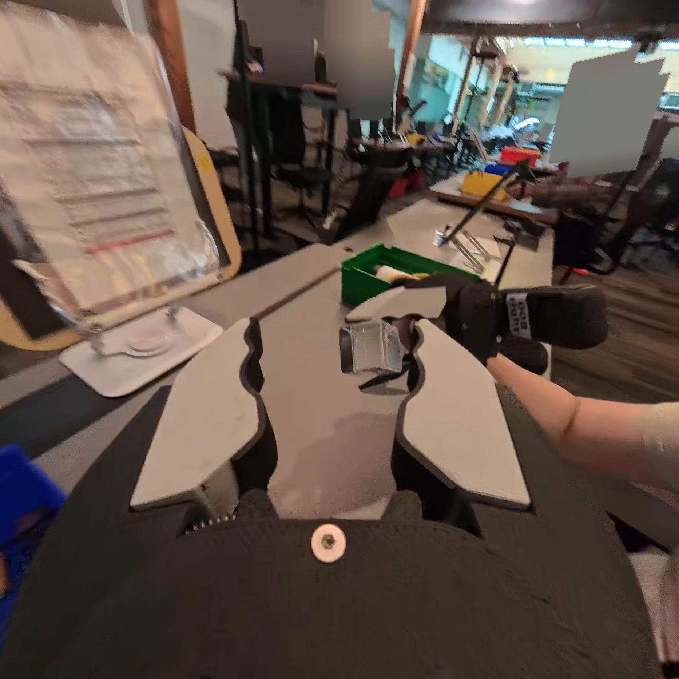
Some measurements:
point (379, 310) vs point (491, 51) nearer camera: Point (379, 310)
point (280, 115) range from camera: 2.54 m
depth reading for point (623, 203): 1.60 m
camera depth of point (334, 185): 4.61 m
